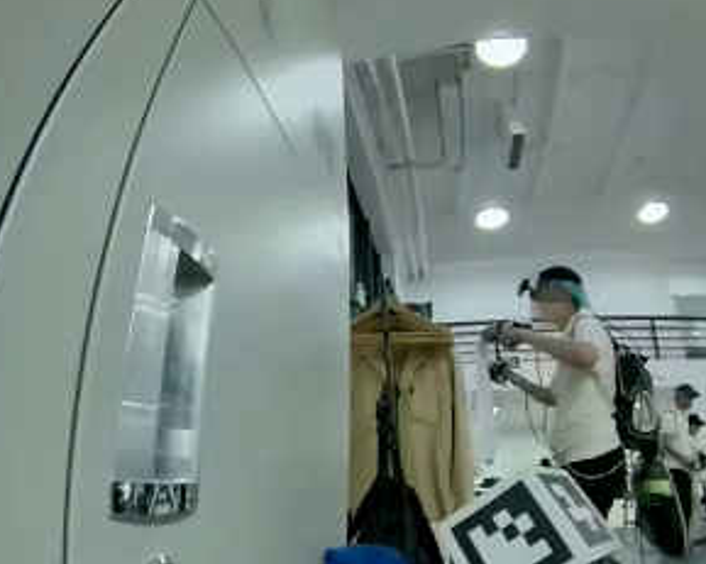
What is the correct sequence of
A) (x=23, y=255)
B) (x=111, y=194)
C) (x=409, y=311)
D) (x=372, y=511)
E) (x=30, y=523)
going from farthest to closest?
1. (x=409, y=311)
2. (x=372, y=511)
3. (x=111, y=194)
4. (x=23, y=255)
5. (x=30, y=523)

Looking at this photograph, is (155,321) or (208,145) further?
(208,145)

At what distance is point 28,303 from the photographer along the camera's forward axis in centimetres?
6.9

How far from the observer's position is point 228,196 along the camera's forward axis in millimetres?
182

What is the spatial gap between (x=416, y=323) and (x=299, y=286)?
106.4 cm

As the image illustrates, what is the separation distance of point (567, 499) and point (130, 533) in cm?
22.2

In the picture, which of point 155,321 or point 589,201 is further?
point 589,201

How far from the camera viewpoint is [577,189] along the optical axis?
5450 millimetres

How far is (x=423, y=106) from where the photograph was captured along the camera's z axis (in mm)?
4680

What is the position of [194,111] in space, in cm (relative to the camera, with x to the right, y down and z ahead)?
(-6.8, -8.1, 16.3)

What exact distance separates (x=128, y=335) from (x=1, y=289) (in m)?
0.041

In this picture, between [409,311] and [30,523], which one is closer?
[30,523]

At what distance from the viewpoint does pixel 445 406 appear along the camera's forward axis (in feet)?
4.070

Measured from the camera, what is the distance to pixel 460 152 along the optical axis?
202.80 inches

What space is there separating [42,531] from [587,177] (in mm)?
6454

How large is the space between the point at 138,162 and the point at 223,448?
11.5cm

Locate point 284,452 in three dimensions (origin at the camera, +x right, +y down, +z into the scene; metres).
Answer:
(-0.039, 0.098, 0.196)

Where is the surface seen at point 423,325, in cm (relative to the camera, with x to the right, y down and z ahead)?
(24.2, 14.3, 127.3)

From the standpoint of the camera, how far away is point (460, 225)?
20.434 ft

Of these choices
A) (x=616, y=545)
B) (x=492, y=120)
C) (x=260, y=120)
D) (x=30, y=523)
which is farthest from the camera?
(x=492, y=120)

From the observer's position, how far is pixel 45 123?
8.3cm

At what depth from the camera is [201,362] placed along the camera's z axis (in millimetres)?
134

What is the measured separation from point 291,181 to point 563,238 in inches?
271.68
